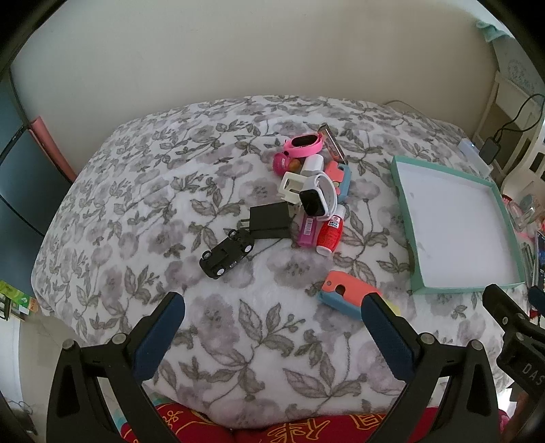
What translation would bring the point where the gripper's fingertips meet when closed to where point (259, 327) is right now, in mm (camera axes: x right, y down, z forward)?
(-13, 73, 93)

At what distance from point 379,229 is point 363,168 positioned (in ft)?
0.400

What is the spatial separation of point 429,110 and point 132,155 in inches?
34.90

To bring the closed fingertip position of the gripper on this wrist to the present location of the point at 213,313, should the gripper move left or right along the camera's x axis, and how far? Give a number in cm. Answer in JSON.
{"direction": "left", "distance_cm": 7.1}

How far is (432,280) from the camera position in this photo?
21.9cm

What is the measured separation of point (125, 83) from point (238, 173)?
0.686 meters

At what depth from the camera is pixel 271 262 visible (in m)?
0.264

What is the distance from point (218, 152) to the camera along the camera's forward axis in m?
0.368

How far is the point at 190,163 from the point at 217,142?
8.4 cm

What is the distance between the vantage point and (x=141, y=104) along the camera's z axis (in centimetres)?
56.7

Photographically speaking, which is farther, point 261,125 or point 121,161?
point 121,161

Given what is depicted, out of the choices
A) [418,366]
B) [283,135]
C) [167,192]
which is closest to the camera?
[418,366]

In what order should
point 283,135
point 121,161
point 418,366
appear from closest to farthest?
point 418,366, point 283,135, point 121,161

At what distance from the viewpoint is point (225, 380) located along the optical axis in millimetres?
192

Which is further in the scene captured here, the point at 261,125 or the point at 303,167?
the point at 261,125

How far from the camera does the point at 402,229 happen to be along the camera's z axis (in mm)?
265

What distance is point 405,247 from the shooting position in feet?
0.820

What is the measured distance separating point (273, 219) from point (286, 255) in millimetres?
48

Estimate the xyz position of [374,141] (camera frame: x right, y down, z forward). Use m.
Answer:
(0.211, -0.191, 0.364)

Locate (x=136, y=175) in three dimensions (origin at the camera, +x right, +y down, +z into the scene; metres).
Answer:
(-0.310, -0.135, 0.397)

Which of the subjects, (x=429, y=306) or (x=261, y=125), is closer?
(x=429, y=306)

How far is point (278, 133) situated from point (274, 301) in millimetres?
328

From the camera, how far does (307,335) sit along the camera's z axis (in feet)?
0.701

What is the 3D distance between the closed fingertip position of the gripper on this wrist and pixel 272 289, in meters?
0.120

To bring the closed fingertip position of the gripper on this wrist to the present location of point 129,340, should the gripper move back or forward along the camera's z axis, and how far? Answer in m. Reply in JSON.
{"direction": "back", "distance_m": 0.070}

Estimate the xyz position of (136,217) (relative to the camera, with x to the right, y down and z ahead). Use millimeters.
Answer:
(-249, -31, 330)

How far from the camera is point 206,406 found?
175 millimetres
